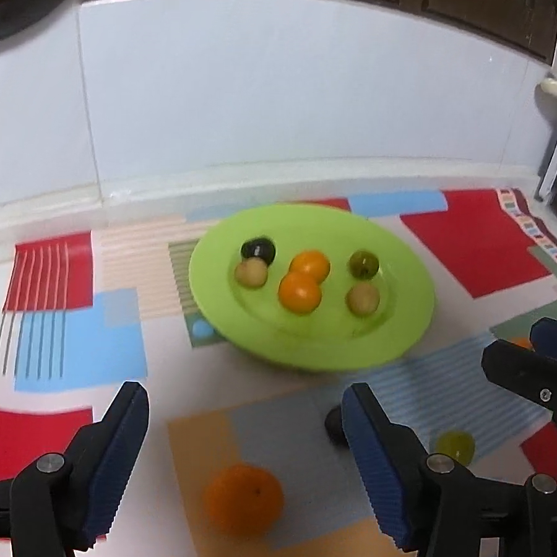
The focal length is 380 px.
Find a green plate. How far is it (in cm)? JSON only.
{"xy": [330, 340], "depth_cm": 28.7}
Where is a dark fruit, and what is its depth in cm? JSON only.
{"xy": [261, 247], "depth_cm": 33.6}
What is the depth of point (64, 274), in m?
0.337
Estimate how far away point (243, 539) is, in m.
0.183
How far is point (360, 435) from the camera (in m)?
0.096
